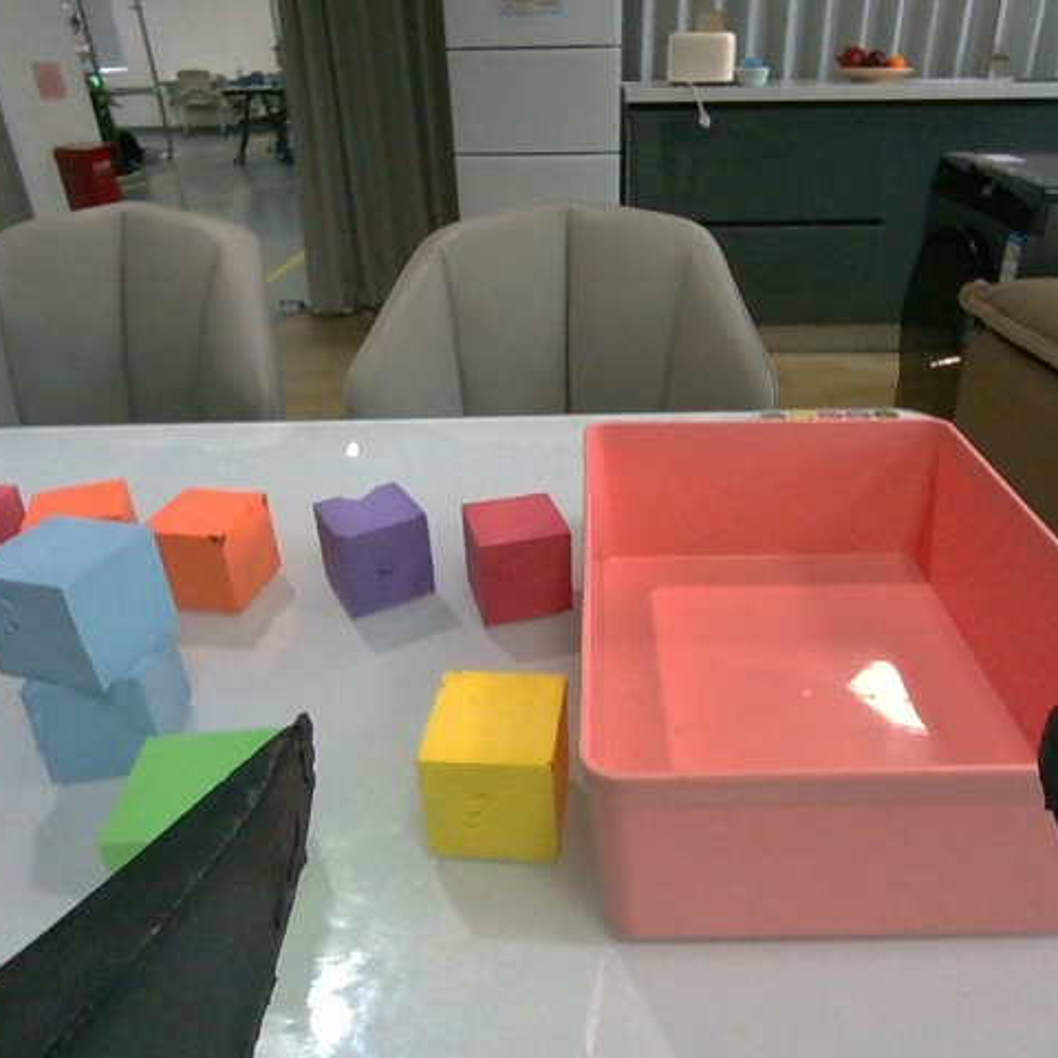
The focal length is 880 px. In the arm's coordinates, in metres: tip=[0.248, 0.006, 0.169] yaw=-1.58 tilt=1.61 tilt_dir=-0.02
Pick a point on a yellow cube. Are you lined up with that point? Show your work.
Yellow cube: pixel (492, 759)
Where the gripper would land if lowered straight down: below the image
Error right in the image ≈ -0.047 m
Error up in the image ≈ 0.211 m
Image right, in the arm's axes = (cos(yaw), sin(yaw)) = (cos(-1.58), sin(-1.58)) = (-0.009, -1.000)
Image up, in the arm's axes = (-sin(yaw), cos(yaw)) = (1.000, -0.009)
Move = error right · image right + error up · image up = -0.047 · (-0.009, -1.000) + 0.211 · (1.000, -0.009) = (0.211, 0.045) m
Target = tip + move = (0.248, 0.006) + (0.211, 0.045) = (0.459, 0.051) m
Distance to move = √(0.211² + 0.045²) = 0.216 m
Lined up (within 0.02 m)? 0.216 ≥ 0.02, so no
